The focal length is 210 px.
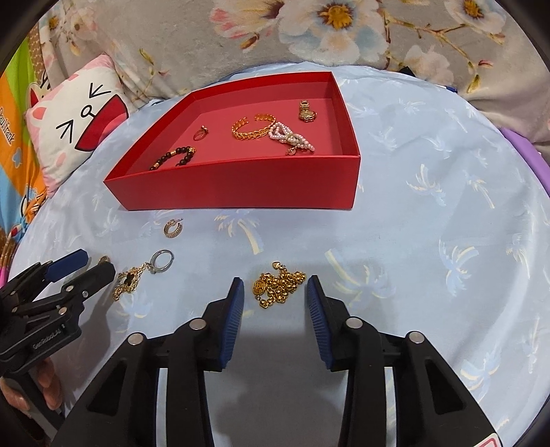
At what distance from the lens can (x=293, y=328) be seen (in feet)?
0.37

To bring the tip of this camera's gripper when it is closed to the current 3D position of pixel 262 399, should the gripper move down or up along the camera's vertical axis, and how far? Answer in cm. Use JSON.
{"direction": "down", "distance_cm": 5.6}

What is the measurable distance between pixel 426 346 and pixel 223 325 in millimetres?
86

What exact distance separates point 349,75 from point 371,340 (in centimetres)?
42.2

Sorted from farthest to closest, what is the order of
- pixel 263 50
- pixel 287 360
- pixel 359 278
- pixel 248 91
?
pixel 263 50
pixel 248 91
pixel 359 278
pixel 287 360

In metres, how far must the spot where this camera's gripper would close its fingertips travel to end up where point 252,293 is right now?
0.02

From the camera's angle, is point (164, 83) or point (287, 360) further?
point (164, 83)

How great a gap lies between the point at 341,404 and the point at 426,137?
0.957ft

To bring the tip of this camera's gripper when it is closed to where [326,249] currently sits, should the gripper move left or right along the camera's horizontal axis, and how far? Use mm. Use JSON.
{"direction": "right", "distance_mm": 33}

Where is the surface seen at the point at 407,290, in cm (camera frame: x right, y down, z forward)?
(8.4, 3.8, 11.3)

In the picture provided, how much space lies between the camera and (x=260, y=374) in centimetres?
9.9

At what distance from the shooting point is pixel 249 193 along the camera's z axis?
0.16m

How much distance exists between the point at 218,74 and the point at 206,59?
0.06 m

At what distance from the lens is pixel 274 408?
0.281 ft

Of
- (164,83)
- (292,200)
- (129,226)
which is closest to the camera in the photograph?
(292,200)

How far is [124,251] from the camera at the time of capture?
168 mm

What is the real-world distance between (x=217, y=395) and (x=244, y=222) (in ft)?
0.41

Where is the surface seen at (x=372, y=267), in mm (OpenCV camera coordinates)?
(62, 24, 128)

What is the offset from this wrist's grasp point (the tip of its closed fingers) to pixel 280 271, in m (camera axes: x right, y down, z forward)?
(0.002, -0.011, 0.007)

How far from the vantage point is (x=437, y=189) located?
15.5 centimetres

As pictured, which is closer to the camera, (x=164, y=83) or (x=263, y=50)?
(x=263, y=50)

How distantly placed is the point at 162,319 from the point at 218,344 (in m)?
0.08

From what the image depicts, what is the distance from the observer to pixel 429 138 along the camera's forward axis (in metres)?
0.20

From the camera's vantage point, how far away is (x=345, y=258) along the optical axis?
0.14 meters

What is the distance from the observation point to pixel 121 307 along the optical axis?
0.13 meters

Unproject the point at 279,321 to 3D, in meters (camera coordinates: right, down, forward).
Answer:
(0.002, 0.053, 0.117)

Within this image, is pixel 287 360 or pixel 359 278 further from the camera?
pixel 359 278
